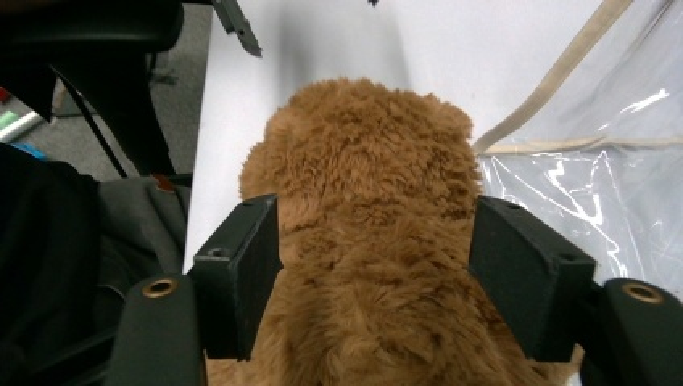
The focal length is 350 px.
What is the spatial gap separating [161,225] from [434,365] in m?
0.335

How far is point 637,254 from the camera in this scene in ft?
0.822

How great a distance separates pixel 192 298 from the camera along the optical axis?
63 mm

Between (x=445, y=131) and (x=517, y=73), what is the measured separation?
0.216m

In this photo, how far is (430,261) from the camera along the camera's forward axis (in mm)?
135

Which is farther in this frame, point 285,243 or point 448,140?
point 448,140

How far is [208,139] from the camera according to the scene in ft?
1.029

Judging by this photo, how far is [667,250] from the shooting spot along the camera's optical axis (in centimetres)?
25.1

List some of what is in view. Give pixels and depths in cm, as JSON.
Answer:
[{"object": "bear", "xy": [371, 161], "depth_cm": 15.2}]

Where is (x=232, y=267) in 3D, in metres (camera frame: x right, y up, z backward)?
(-0.021, -0.015, -0.069)

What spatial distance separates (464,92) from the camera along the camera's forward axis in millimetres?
328

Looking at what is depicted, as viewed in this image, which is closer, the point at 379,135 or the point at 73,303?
the point at 379,135

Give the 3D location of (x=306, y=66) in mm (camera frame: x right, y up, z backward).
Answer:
(-34, 126, -350)

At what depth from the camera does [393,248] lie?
0.137m

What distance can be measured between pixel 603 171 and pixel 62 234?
0.458 metres

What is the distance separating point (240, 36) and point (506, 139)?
0.230 metres

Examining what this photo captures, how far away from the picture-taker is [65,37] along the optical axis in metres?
0.327

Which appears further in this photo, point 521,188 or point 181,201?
point 181,201
